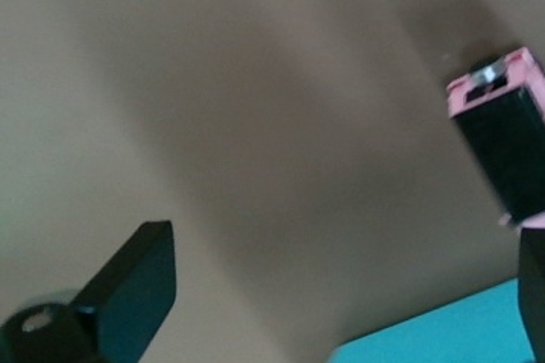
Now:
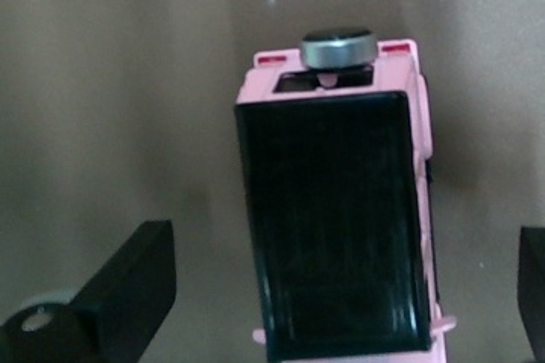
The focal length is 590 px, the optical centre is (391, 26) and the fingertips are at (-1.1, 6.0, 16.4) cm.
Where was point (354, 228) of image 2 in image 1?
[525, 155]
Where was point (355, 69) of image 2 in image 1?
[498, 79]
